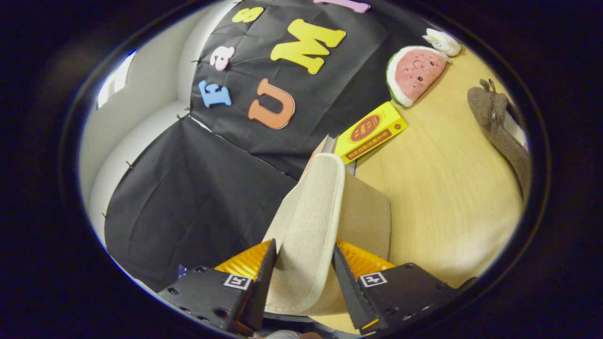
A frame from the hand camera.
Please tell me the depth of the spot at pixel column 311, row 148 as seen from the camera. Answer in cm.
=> ~96.1 centimeters
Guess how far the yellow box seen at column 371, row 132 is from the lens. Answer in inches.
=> ~16.5 inches
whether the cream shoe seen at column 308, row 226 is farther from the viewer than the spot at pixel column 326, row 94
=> No
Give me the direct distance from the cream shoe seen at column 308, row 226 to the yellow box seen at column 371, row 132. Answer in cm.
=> ~40.2 centimeters
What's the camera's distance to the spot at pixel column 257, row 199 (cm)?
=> ~101.5 centimeters
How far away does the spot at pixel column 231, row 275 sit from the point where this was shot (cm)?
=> ~6.2 centimeters
